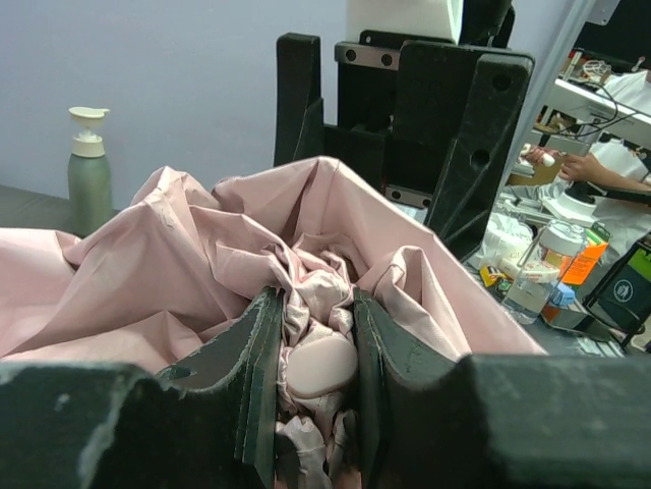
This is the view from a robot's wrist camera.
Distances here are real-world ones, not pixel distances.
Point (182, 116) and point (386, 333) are 74 cm apart.
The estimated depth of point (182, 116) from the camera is 73 cm.
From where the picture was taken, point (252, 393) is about 7 cm away.
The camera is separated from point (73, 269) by 17 cm.
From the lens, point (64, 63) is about 69 cm away.
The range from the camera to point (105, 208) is 68 cm.
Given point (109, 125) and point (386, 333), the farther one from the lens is point (109, 125).
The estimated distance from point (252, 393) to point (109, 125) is 81 cm.
